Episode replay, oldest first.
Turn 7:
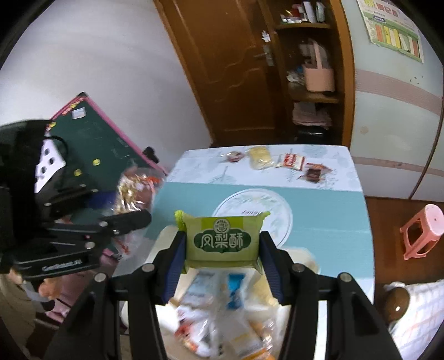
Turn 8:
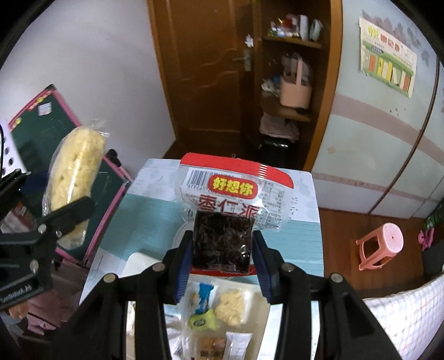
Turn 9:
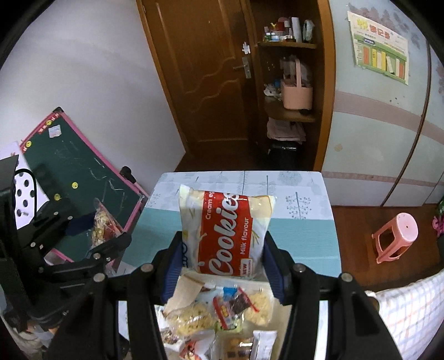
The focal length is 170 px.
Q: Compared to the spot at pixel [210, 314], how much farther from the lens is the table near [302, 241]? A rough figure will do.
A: 13 cm
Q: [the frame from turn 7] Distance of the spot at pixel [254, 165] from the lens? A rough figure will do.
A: 52 cm
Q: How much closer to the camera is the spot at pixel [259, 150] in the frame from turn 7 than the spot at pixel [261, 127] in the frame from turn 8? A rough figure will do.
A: 62 cm
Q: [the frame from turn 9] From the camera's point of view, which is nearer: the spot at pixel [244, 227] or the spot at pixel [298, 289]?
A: the spot at pixel [298, 289]
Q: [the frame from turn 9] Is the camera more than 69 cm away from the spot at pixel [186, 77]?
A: yes
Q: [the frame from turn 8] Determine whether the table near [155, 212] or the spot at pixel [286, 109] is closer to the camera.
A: the table near [155, 212]
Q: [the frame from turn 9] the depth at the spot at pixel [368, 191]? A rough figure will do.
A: 93 cm
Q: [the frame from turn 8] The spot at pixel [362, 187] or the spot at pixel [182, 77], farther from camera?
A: the spot at pixel [182, 77]
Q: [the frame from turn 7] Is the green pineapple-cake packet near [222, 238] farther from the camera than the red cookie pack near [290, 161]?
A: no
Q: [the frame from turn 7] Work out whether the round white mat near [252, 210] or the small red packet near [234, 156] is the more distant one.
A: the small red packet
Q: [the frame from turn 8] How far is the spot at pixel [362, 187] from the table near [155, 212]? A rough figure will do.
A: 129 cm
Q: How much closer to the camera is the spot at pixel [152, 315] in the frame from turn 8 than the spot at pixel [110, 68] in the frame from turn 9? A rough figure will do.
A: 68 cm
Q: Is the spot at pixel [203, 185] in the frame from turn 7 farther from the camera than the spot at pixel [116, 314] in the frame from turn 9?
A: yes
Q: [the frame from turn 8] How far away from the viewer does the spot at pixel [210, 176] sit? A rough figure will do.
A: 11 cm
